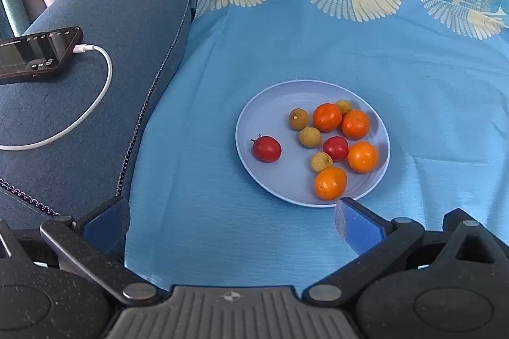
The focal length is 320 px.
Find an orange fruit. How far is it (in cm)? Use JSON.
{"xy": [331, 181], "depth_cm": 32.7}
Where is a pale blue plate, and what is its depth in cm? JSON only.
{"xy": [286, 177], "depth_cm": 36.3}
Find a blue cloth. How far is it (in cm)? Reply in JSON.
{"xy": [479, 117], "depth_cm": 39.8}
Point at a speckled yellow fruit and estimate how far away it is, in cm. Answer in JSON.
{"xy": [310, 136], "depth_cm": 38.1}
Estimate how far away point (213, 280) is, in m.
0.292
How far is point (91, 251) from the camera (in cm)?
7.5
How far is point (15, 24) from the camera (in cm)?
66.1
